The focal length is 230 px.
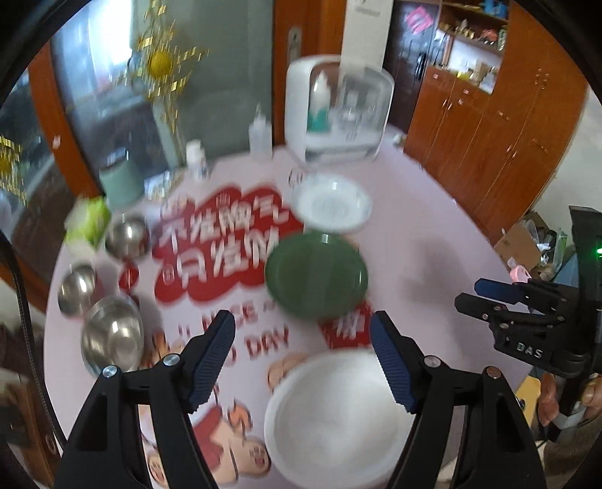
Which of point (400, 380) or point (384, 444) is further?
point (384, 444)

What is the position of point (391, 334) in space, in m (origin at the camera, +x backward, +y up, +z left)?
(-0.093, -0.035, -0.041)

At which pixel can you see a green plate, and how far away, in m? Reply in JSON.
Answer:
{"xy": [316, 275], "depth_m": 0.396}

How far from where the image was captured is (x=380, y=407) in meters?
0.272

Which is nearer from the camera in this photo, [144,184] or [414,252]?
[414,252]

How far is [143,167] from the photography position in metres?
0.551

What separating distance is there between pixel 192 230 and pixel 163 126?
34.5 centimetres

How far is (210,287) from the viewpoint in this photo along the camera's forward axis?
37.7 cm

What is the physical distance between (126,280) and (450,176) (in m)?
2.288

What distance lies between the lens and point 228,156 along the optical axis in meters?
0.656

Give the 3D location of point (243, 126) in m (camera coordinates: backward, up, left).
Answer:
(-0.605, 0.387, 0.166)

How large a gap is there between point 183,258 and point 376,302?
36.7cm

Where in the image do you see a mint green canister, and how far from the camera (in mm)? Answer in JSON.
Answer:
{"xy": [120, 184], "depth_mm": 440}

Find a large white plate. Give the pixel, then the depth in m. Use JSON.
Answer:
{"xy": [331, 418], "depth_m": 0.265}

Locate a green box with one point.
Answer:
[88,222]

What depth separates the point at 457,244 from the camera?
1.521 ft

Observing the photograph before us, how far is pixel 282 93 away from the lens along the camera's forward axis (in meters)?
0.533

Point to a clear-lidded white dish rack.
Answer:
(337,113)

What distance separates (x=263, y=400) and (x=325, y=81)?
64.3 cm

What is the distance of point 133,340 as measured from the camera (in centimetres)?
30.5

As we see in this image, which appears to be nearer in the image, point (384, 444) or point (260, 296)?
point (384, 444)

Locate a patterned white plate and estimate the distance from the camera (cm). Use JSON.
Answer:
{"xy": [331, 205], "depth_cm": 50.0}

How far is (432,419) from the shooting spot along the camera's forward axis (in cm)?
4.6
